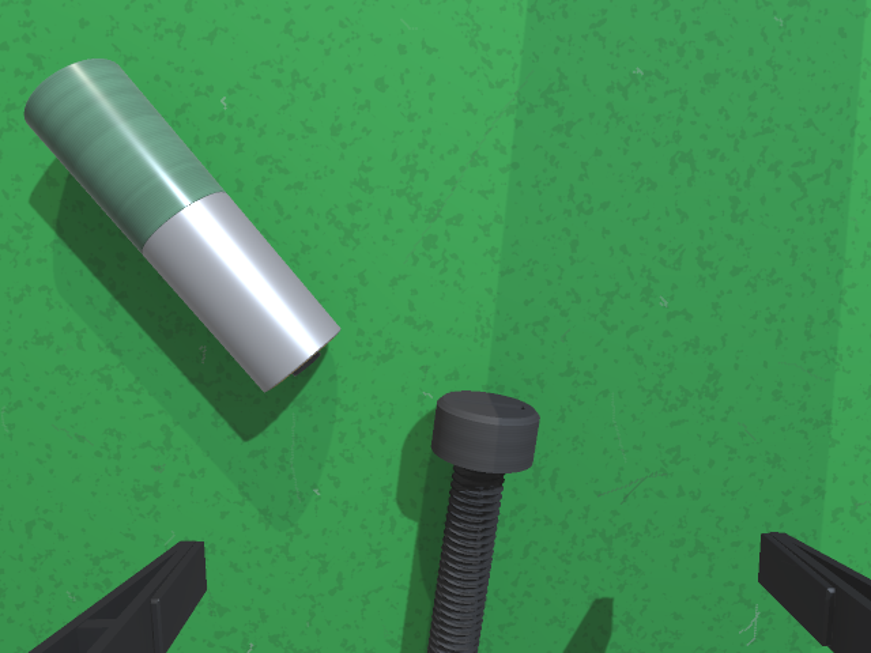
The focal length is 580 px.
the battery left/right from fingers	left by 6 centimetres
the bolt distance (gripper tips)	2 centimetres
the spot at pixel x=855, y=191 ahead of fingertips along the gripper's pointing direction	4 centimetres
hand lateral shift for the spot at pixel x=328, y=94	left by 3 centimetres
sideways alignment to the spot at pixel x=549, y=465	right by 2 centimetres
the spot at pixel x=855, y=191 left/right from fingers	right by 9 centimetres
